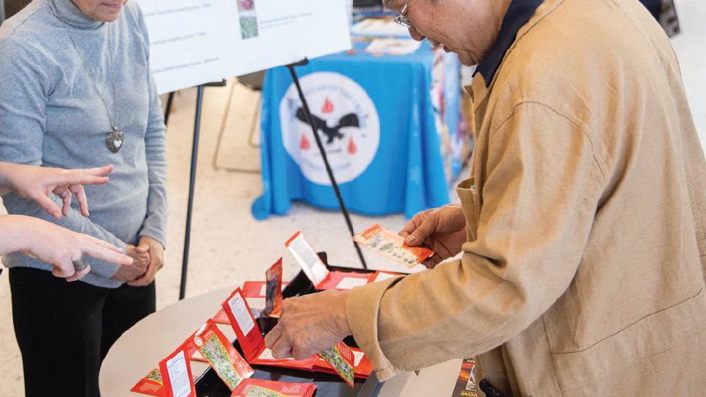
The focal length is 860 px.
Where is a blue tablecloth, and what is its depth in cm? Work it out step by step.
Location: (362, 133)
Edges: (261, 154), (458, 112)
Size in pixels = √((458 − 261)² + (154 − 112)²) = 201 px
Actual size ≈ 82.0 cm
Distance from the camera = focal length × actual size / size in pixels = 860 × 82.0 / 201 = 350.8 cm
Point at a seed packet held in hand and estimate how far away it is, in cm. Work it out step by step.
Location: (392, 245)
Edges: (358, 233), (424, 259)
Size in pixels = √((424 − 358)² + (259 − 233)²) = 71 px
Actual size ≈ 15.9 cm
Distance from the camera = focal length × actual size / size in pixels = 860 × 15.9 / 71 = 192.6 cm
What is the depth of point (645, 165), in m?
1.40
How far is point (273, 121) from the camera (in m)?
3.54
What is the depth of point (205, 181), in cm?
419.1
